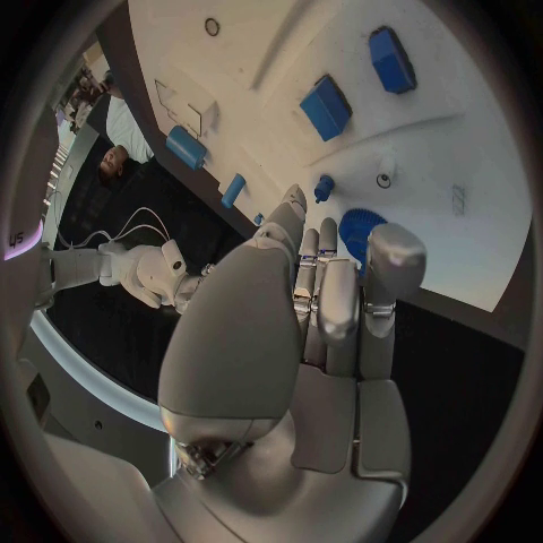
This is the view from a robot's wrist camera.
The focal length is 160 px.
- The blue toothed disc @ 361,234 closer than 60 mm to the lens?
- no
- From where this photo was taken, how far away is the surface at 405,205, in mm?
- 85 mm
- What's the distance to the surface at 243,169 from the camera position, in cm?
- 17.2 cm
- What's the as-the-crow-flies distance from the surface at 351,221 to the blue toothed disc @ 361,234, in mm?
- 14 mm
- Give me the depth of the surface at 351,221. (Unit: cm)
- 12.9 cm
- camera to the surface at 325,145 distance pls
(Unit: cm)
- 8.6 cm
